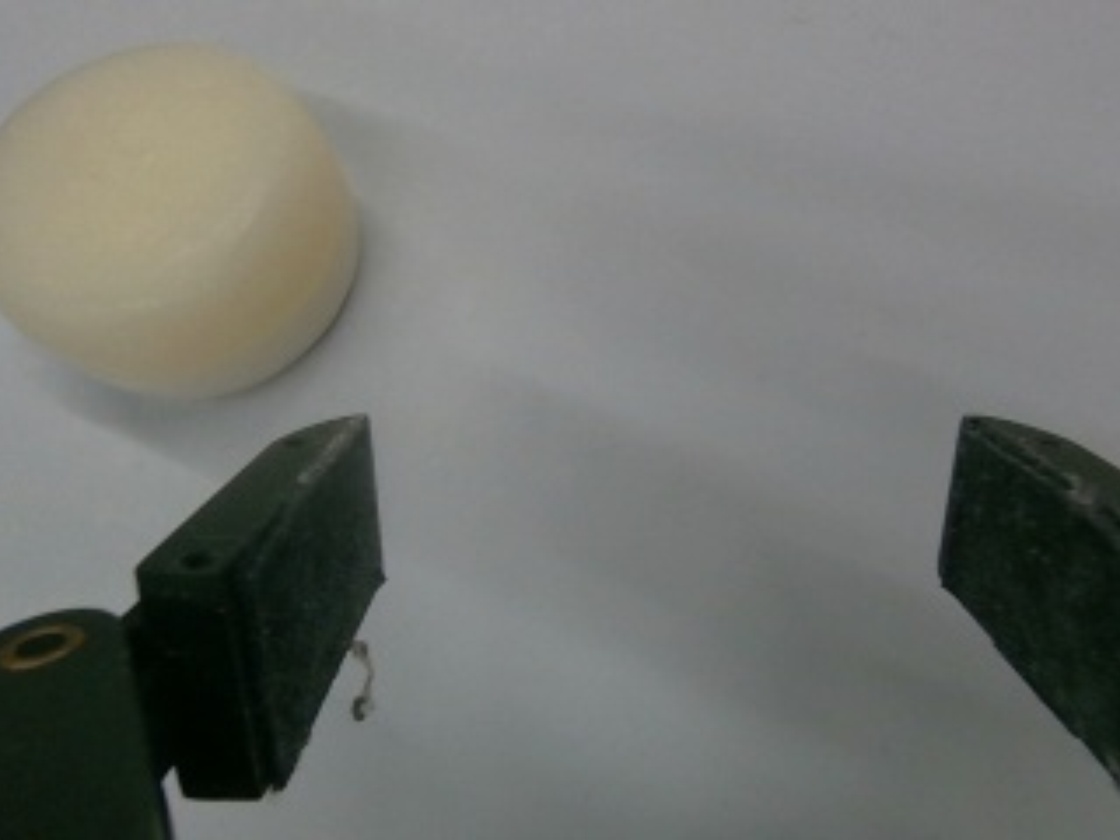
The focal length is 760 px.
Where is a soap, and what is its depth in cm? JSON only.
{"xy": [155, 218], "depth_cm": 13.0}
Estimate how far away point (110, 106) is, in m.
0.137
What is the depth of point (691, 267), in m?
0.153
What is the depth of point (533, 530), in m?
0.138
